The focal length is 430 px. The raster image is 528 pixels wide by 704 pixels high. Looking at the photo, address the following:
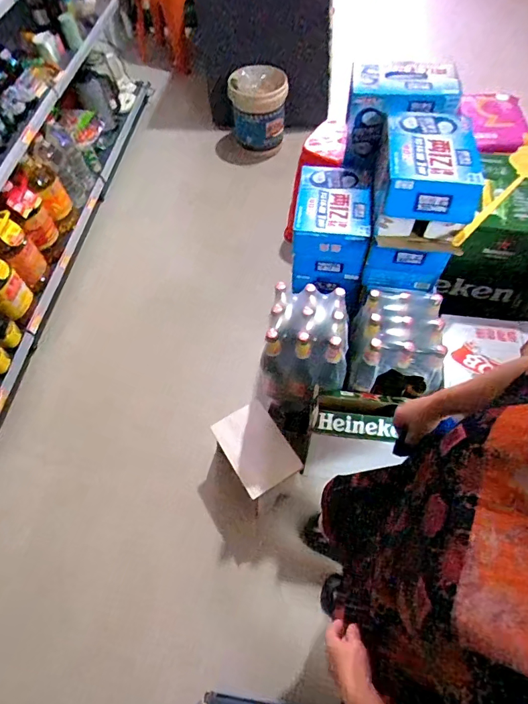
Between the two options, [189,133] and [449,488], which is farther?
[189,133]

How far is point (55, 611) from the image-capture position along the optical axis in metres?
1.155

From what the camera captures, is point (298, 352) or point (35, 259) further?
point (35, 259)

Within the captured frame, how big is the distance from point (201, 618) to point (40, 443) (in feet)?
2.706

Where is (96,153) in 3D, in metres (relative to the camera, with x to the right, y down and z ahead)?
(-0.823, -0.971, 2.089)

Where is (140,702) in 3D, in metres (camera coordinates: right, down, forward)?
(-0.313, 0.886, 1.079)

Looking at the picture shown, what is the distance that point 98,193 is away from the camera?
2111 millimetres

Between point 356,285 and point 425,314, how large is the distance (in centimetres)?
30.5

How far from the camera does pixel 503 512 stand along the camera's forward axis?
0.828 ft

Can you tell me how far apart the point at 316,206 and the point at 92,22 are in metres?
1.876

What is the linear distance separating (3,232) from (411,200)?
1335mm

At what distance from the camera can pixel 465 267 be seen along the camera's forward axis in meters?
1.156

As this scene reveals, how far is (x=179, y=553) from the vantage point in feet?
4.177

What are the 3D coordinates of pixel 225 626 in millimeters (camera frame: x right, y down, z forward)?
(-108, 769, 1195)

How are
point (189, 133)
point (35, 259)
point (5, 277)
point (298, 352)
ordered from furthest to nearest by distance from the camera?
point (189, 133), point (35, 259), point (5, 277), point (298, 352)

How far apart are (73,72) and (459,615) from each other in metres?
2.496

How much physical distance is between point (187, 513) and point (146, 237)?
1.324 meters

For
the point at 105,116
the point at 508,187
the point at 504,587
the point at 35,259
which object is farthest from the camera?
the point at 105,116

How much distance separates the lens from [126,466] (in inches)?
57.05

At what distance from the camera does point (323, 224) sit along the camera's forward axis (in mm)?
1139

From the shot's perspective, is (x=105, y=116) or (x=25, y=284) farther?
(x=105, y=116)

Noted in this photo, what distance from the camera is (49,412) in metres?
1.616

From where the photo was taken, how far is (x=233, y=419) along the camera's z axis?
1275 mm
